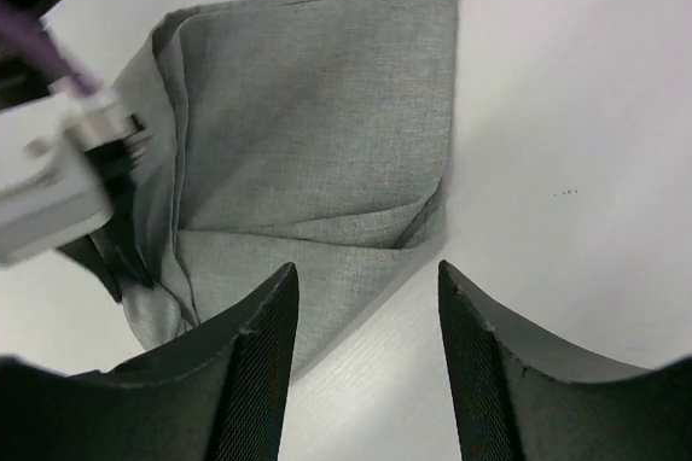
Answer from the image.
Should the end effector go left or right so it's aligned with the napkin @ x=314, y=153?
Left

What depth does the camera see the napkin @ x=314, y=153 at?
Approx. 310 millimetres

